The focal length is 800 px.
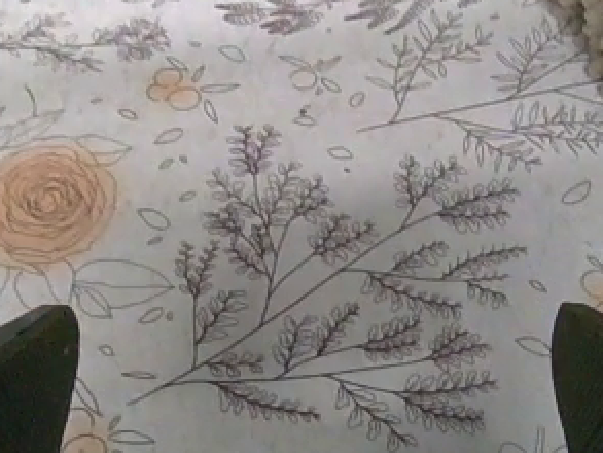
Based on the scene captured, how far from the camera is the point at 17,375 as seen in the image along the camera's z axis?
4.72 inches

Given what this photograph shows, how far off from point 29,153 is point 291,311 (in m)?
0.085

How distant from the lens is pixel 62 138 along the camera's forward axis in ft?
0.724

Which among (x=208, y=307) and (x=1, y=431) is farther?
(x=208, y=307)

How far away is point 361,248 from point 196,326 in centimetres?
4.6

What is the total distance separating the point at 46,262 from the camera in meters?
0.202

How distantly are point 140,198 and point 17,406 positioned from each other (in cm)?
9.8

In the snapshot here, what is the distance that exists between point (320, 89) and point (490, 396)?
3.90 inches

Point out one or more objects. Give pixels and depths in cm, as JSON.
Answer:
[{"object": "floral cloth", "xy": [270, 126], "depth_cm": 22.5}]

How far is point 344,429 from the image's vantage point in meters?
0.183

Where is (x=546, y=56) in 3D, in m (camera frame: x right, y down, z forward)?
(0.074, -0.051, 0.241)

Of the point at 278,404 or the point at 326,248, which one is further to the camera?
the point at 326,248

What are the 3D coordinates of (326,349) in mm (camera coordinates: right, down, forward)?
(6, 29, 193)

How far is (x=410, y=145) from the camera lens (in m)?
0.223

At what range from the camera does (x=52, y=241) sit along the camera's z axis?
0.672 feet

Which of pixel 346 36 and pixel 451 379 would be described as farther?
pixel 346 36

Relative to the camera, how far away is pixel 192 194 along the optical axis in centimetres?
21.3

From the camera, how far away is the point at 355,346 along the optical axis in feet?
0.634
